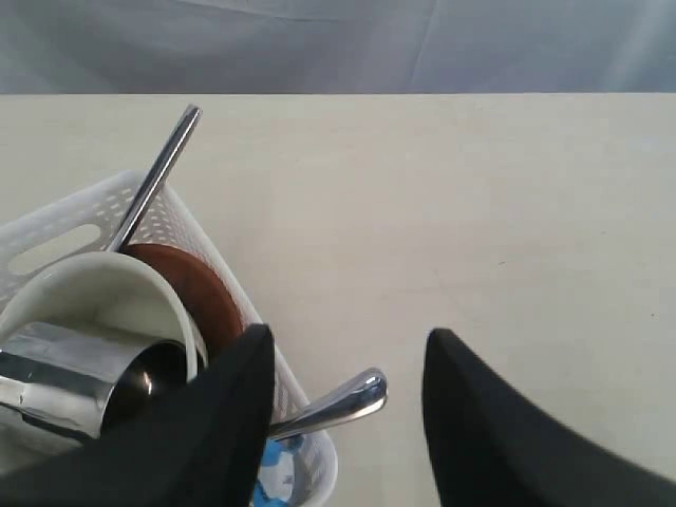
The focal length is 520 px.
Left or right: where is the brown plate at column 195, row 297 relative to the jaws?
Left for the brown plate at column 195, row 297.
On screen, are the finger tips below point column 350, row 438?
No.
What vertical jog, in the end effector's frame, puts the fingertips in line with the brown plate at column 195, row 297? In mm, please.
The up/down move of the end effector in its own frame that lines it up with the brown plate at column 195, row 297 is 63 mm down.
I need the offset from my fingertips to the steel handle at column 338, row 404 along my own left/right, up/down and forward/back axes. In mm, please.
You'd move 0 mm to the left, 70 mm down and 79 mm forward.
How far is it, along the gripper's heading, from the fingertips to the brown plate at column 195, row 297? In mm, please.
162 mm in the pointing direction.
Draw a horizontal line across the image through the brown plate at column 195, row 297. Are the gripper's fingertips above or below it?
The gripper's fingertips appear below the brown plate at column 195, row 297 in the image.
